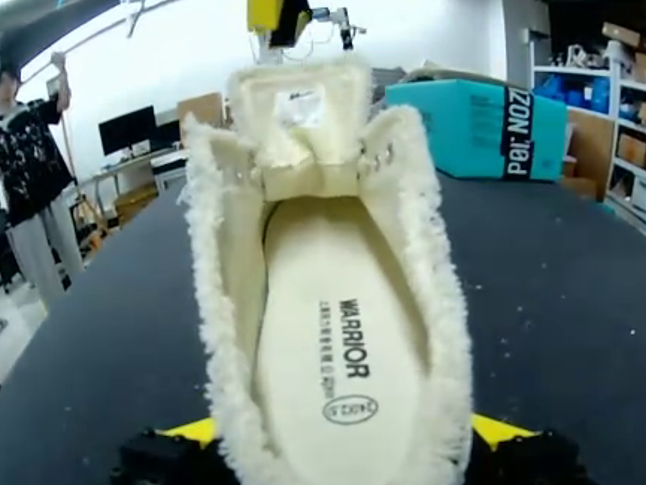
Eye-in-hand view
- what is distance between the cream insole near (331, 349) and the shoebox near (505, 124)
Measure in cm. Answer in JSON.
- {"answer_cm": 43}
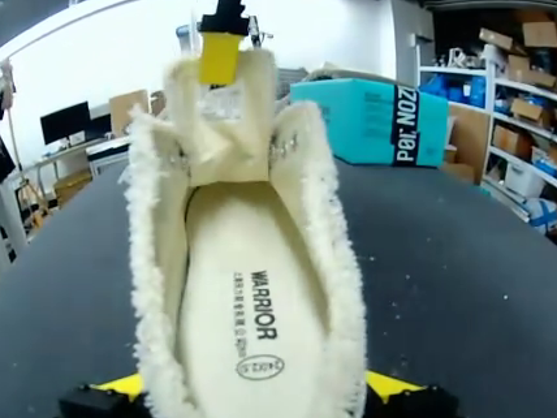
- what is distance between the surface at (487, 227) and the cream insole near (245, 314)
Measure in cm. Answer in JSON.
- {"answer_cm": 30}
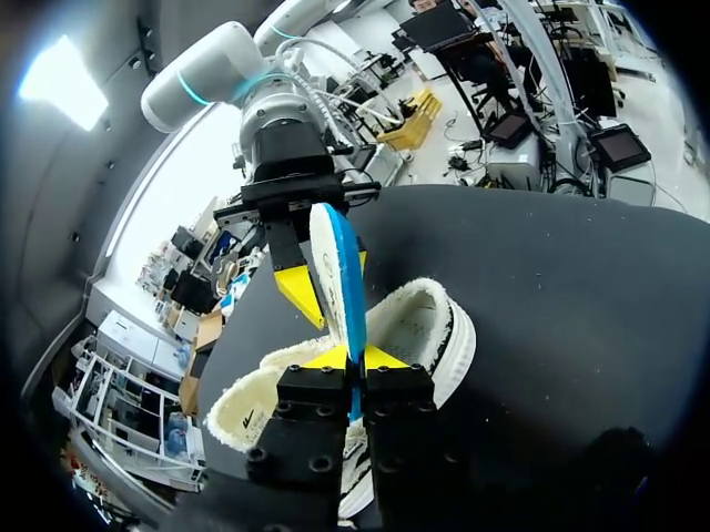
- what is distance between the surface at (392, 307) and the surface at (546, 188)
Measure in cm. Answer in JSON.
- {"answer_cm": 106}
